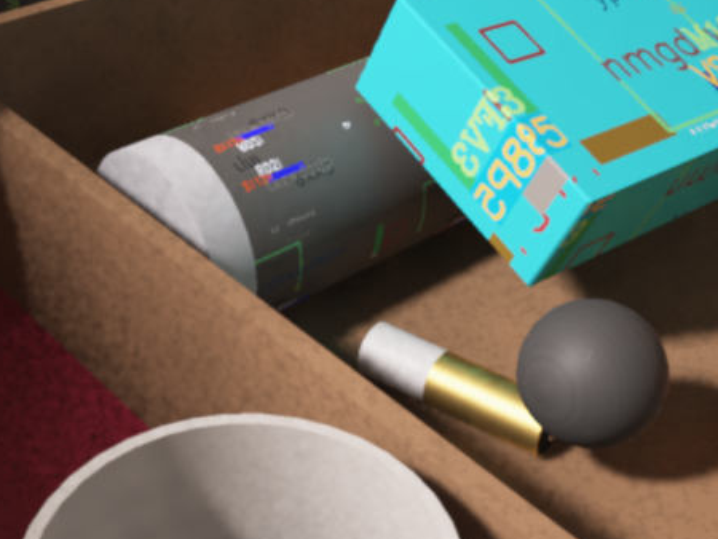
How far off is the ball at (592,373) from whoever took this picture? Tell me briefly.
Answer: Roughly 34.2 cm.
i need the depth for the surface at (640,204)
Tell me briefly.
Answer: Roughly 39.4 cm from the viewpoint.
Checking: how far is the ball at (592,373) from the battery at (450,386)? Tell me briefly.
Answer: My estimate is 6.0 cm.
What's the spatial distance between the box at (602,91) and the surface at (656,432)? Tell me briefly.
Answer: Looks like 10.8 cm.
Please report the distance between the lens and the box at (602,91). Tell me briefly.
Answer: 39.6 cm from the camera.
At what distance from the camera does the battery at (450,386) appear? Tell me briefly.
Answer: About 39.0 cm.
